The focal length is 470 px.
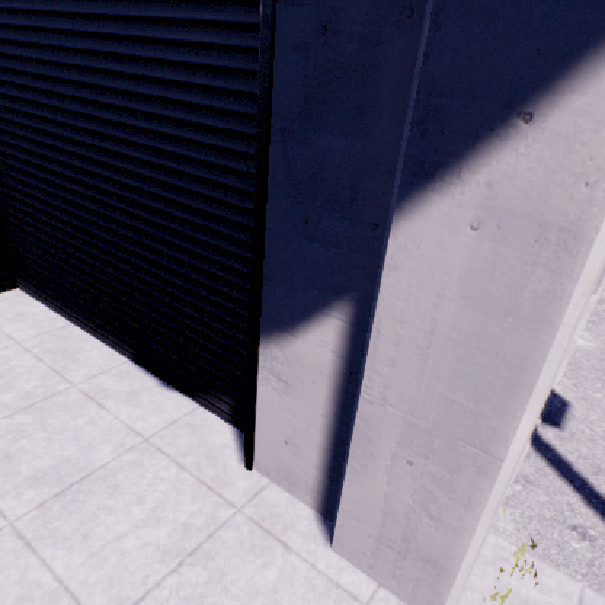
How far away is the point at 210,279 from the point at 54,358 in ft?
8.65

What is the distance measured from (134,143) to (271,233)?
193 cm

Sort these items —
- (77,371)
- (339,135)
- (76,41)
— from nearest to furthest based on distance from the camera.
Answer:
(339,135), (76,41), (77,371)

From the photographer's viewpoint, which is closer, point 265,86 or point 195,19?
point 265,86

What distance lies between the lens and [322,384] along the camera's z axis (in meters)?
3.40

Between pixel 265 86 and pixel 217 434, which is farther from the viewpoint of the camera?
pixel 217 434

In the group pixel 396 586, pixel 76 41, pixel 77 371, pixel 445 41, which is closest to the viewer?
pixel 445 41

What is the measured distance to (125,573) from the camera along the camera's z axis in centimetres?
331

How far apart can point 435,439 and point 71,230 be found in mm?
4765

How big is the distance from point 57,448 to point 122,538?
1.26 m

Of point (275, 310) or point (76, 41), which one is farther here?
point (76, 41)

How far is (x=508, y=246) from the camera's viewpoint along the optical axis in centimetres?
211

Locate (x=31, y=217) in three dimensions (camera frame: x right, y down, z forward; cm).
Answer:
(-345, -107, 604)

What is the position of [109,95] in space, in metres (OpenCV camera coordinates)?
(-1.73, -1.85, 4.29)

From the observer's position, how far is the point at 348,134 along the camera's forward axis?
2656 millimetres

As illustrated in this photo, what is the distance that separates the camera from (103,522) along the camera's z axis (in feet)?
12.0

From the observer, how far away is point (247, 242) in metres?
3.82

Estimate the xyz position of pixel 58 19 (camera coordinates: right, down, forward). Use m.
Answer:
(-2.21, -2.57, 4.39)

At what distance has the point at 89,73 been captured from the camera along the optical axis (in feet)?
14.3

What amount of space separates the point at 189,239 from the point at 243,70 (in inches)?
60.1

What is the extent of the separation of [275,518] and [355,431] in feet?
4.49

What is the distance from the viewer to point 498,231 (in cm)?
211

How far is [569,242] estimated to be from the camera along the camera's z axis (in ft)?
6.40
